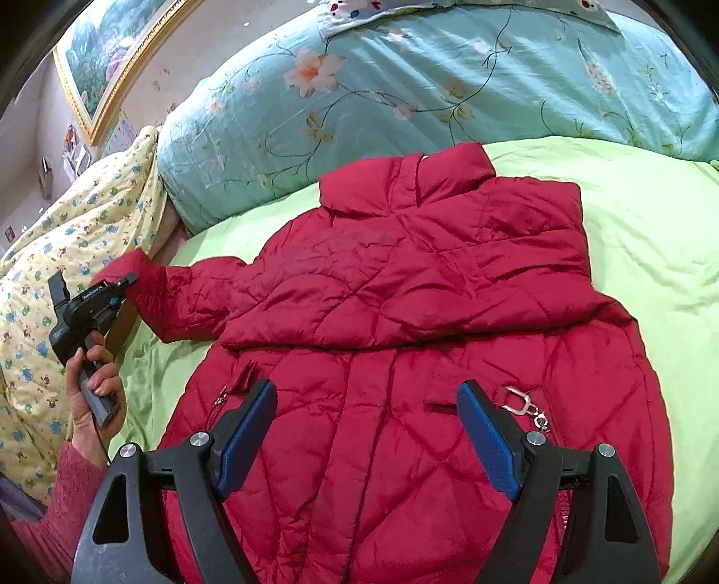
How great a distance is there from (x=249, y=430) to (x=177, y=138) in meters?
0.740

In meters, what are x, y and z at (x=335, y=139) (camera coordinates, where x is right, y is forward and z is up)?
(-0.052, 0.435, 0.305)

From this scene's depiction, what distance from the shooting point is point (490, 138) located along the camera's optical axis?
1.217 feet

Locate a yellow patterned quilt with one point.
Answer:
[41,279]

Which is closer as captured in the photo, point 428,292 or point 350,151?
point 428,292

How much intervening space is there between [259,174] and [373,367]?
0.507 metres

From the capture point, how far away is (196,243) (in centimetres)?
64.7

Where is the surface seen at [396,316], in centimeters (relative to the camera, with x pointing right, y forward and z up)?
(2.7, 22.6, -0.7)

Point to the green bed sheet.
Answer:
(652, 225)

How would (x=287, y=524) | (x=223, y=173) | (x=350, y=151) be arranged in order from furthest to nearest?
1. (x=223, y=173)
2. (x=350, y=151)
3. (x=287, y=524)

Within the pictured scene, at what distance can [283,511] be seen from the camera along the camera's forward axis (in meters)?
0.163

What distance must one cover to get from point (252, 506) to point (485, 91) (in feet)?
1.973

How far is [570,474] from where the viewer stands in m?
0.053

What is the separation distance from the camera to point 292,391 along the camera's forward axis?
23.0 cm

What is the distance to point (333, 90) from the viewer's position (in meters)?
0.364

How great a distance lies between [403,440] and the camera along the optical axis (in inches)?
6.86

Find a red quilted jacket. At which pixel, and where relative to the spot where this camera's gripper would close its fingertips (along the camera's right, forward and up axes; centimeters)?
(427, 315), offset (4.9, 8.5, 3.0)

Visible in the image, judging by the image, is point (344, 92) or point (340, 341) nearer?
point (340, 341)

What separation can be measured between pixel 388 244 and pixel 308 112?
34.2 centimetres

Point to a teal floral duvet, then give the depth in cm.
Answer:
[405, 90], 34.7 cm

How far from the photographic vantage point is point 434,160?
1.084 feet
